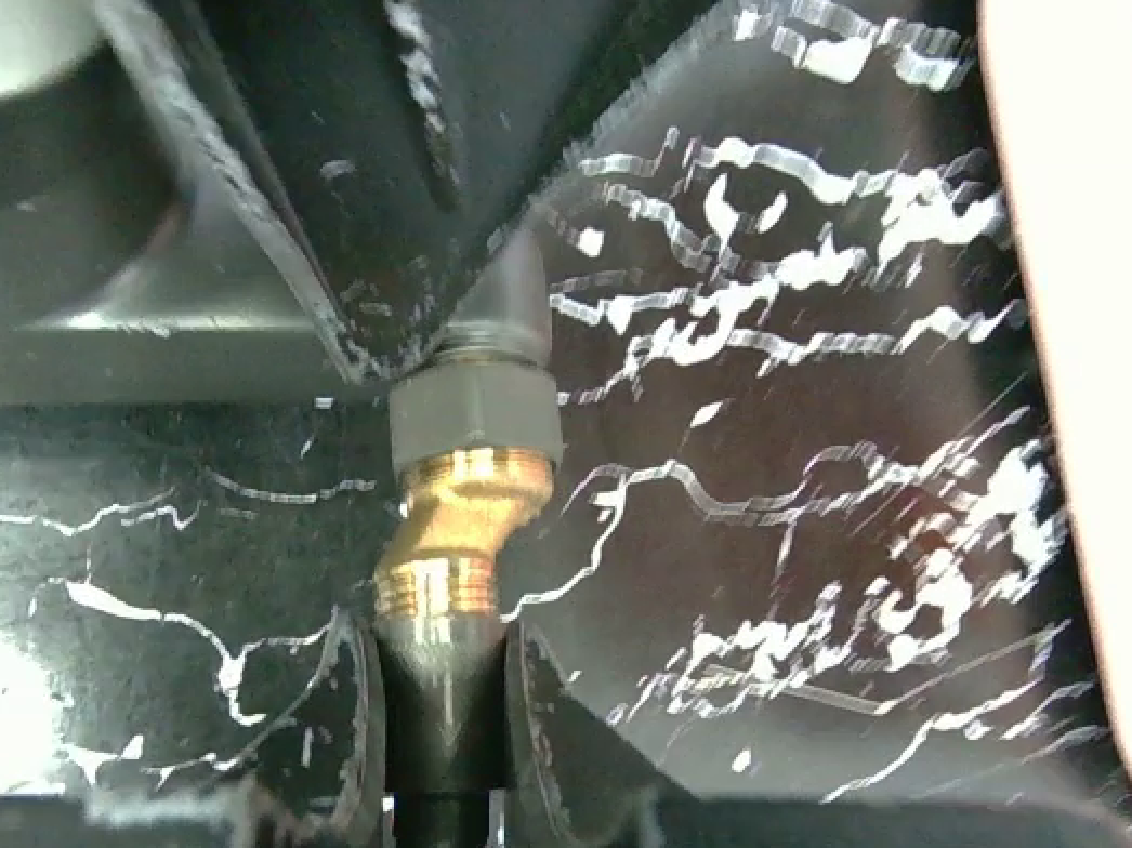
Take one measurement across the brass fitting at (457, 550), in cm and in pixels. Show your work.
Physical span ≈ 2.6 cm
Endpoints: (439, 615), (487, 449)
Apparent span = √((487 − 439)² + (615 − 449)²) = 173 px
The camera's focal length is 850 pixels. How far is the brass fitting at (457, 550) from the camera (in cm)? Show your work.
Distance from the camera = focal length × physical span ÷ apparent span = 850 × 2.6 ÷ 173 = 12.8 cm
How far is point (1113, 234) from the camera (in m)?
0.283
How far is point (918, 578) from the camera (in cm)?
27.9
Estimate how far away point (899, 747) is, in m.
0.274
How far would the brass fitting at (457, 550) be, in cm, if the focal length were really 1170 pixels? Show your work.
Distance from the camera = focal length × physical span ÷ apparent span = 1170 × 2.6 ÷ 173 = 17.6 cm
